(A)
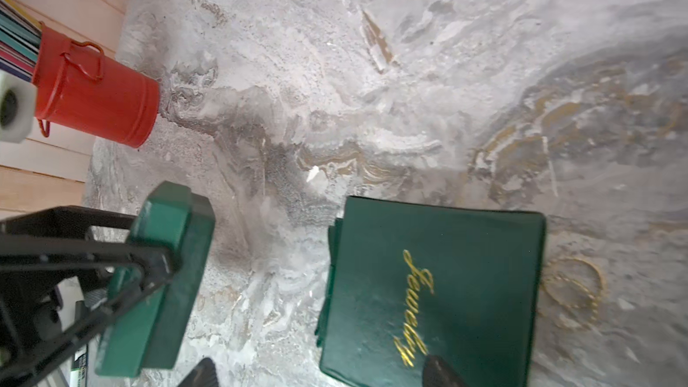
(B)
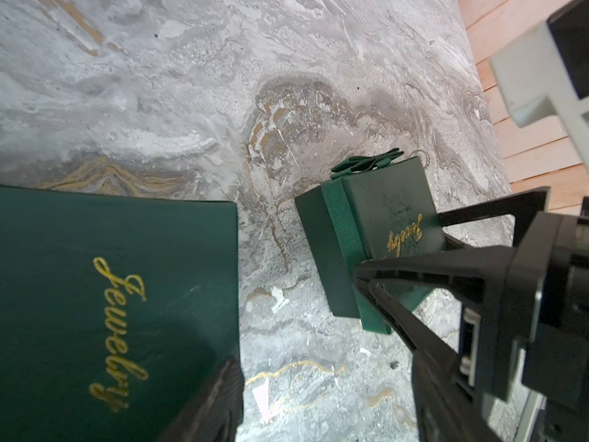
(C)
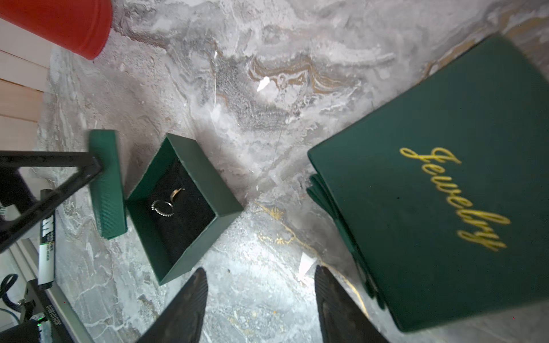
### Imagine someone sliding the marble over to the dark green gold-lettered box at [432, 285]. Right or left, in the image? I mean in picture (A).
left

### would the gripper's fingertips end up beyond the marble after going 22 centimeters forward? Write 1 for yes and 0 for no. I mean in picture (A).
1

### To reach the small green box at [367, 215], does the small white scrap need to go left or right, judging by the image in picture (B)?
right

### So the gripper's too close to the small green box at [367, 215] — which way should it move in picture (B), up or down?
down

